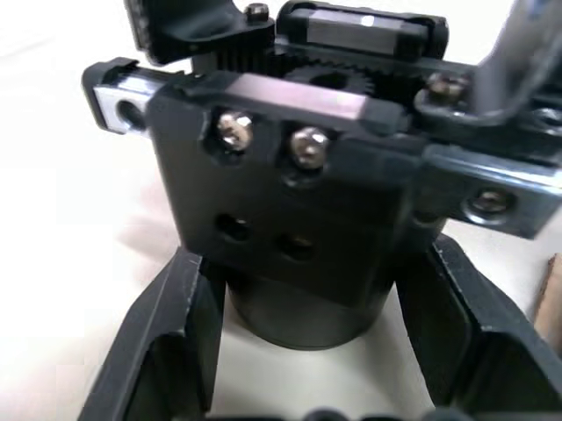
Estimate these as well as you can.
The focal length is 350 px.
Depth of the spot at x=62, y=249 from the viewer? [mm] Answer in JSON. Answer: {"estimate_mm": 111}
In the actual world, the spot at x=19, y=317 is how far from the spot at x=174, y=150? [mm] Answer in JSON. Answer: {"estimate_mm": 79}
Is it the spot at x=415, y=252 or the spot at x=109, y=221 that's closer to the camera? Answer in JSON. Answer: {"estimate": "spot at x=415, y=252"}
